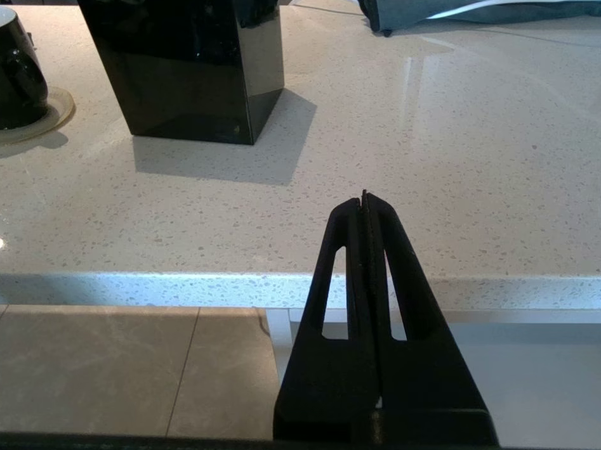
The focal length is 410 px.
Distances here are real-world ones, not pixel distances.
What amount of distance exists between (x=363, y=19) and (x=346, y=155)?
0.333 meters

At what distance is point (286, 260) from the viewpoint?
0.282 meters

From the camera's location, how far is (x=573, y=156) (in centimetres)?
34.5

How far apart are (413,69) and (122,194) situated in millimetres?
334

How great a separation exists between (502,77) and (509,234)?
0.786ft

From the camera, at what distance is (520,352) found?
1.091 m

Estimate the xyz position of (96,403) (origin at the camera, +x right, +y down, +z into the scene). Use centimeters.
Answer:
(-53.4, 46.8, 110.7)

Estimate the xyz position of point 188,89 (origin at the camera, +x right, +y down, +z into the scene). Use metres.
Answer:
(-0.094, -0.115, 0.353)

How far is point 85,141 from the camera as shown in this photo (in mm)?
399

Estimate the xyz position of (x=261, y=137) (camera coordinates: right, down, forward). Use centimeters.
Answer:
(-3.6, -8.1, 38.6)

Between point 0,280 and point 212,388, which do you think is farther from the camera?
point 212,388

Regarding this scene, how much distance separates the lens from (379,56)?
491 mm

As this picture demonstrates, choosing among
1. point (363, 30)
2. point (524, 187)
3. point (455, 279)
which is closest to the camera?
point (455, 279)

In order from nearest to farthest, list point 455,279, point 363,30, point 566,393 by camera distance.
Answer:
point 455,279, point 363,30, point 566,393

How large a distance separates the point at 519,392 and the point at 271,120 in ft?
3.387

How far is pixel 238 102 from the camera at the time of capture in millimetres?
350

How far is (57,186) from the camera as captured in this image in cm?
35.6

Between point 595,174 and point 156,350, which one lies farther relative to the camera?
point 156,350

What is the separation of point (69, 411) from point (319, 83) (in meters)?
1.100

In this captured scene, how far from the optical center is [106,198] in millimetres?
339

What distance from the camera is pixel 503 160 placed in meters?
0.342

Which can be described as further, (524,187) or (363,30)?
(363,30)

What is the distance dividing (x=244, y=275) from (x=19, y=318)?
134.0 cm
